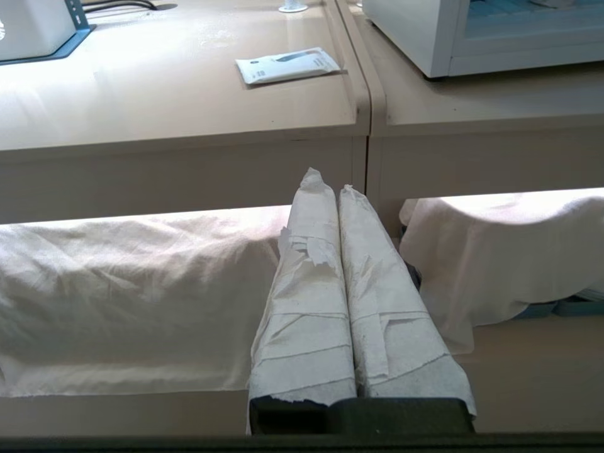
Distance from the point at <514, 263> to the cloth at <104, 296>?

0.731 meters

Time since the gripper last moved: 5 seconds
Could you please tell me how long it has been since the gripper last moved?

It has been 5 seconds since the gripper last moved.

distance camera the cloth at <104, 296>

0.742 meters

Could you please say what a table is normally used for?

Holding things or working on

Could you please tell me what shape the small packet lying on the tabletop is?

Flat and rectangular

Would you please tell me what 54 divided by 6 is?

54 divided by 6 is 9.

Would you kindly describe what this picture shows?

Two gripper fingers wrapped in whitish material point towards two adjoining beige tables, with a small packet on the left one, part of a pale box-like object on the right one, and draped cloth below.

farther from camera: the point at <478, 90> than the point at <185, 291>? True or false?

false

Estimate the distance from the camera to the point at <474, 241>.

0.682 meters

